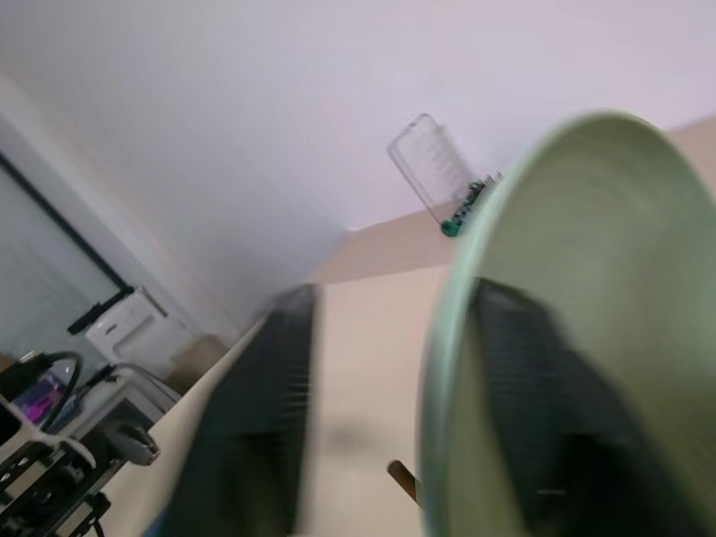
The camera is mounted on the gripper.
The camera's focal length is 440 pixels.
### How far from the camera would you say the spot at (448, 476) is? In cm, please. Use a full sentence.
The distance from the camera to the spot at (448, 476) is 7.7 cm.

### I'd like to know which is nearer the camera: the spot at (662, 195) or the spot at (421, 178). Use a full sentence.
In the comparison between the spot at (662, 195) and the spot at (421, 178), the closer to the camera is the spot at (662, 195).

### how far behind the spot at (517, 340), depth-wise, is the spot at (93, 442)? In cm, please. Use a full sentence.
How much farther the spot at (93, 442) is than the spot at (517, 340) from the camera: 20.4 cm.

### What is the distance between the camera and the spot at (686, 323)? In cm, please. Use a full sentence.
In camera coordinates, the spot at (686, 323) has a depth of 15.1 cm.

